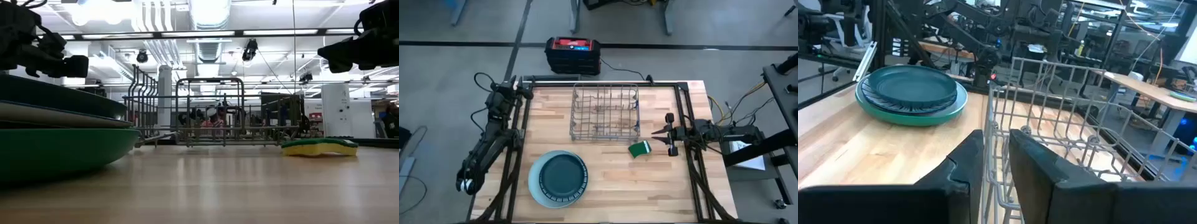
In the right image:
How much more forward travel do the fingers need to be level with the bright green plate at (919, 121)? Roughly 12.0 in ahead of the tips.
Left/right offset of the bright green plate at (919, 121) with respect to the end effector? Probably 5.4 in to the left.
